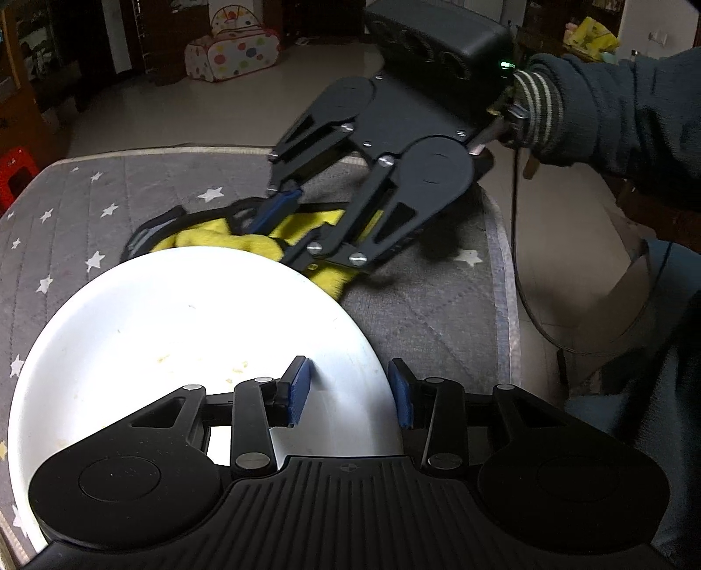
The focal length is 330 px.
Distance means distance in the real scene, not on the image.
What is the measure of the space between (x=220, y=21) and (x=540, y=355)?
4.289 m

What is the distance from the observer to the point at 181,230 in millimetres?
217

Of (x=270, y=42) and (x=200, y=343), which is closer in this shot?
(x=200, y=343)

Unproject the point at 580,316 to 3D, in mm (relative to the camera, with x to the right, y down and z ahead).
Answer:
(937, 113, 1080)

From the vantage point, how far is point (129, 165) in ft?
1.082

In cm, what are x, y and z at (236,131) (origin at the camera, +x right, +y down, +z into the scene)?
(-69.9, -97.1, 178.2)

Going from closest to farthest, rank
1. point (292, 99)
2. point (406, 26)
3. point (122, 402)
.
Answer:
1. point (406, 26)
2. point (122, 402)
3. point (292, 99)

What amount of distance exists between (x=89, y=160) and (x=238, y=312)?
0.433 meters

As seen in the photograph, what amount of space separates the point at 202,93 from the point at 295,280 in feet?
9.883

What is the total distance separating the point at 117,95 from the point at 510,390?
4.445 metres

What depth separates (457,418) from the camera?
8.1cm

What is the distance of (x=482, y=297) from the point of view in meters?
0.216

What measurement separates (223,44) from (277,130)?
4.811 ft

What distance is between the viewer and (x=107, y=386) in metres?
0.154

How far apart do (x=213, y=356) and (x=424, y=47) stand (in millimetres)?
203

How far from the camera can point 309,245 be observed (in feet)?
0.602

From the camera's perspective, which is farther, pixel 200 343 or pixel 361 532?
pixel 200 343

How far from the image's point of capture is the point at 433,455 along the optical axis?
0.211ft

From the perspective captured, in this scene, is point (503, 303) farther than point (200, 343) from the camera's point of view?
Yes

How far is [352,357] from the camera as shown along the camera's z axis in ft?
0.470

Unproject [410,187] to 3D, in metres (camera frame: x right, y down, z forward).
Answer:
(0.032, -0.052, 0.163)

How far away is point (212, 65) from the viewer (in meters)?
2.260

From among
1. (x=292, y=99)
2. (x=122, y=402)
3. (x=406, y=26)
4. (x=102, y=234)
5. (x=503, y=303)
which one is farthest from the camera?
(x=292, y=99)
